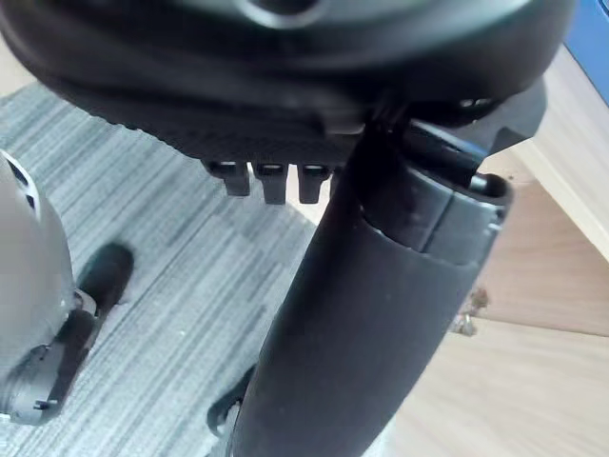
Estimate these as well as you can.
Give me the difference in range between the spot at pixel (142, 336) and the spot at pixel (570, 397), the first being farther. (in cm) Answer in JSON.

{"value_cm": 14.1}

Report the depth value at the spot at pixel (107, 248). (in cm) Answer in JSON.

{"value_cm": 49.9}

camera to the spot at pixel (102, 275) distance pls
(in cm) Answer in JSON.

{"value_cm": 47.2}

How much farther off is the spot at pixel (44, 314) than the spot at pixel (290, 335)? (in cm) Answer in JSON.

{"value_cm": 14.1}

Let me know the depth of the spot at pixel (155, 259). (in cm) Answer in JSON.

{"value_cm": 52.8}

Find the distance between the spot at pixel (102, 275) and the spot at pixel (290, 335). (in cm) Answer in JSON.

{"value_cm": 53.6}

Checking: how far is the spot at pixel (142, 336) from the spot at pixel (570, 397)? (in cm) Answer in JSON.

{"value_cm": 65.5}

Give the 3D distance separating the spot at pixel (107, 248) and the spot at pixel (44, 314). (in cm) Answer in JSON.

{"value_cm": 34.3}

